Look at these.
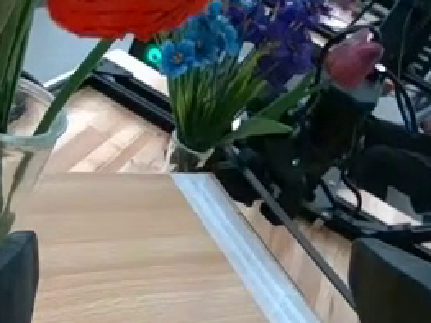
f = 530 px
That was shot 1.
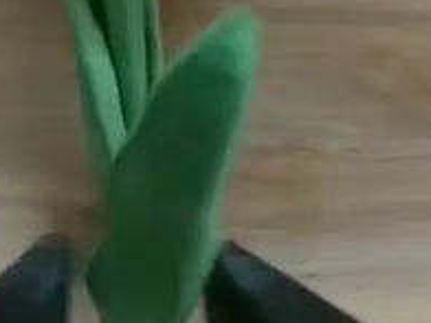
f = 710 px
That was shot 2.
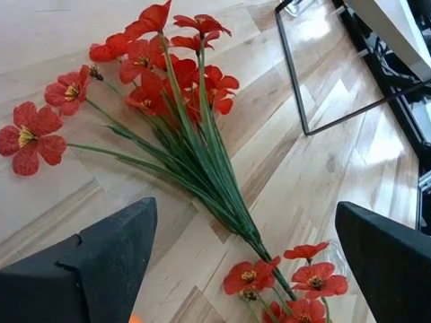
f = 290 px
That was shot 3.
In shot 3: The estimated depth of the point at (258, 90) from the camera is 33 cm.
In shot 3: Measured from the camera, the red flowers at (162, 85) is 19 cm away.
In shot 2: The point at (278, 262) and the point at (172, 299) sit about 2 cm from each other.
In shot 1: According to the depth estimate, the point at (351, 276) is 11 cm from the camera.
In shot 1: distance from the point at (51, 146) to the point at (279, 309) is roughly 25 cm
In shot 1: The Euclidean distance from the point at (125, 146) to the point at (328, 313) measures 35 cm.
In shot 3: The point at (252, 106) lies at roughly 31 cm from the camera.
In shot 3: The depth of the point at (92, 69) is 19 cm.
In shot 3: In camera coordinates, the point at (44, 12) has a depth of 19 cm.
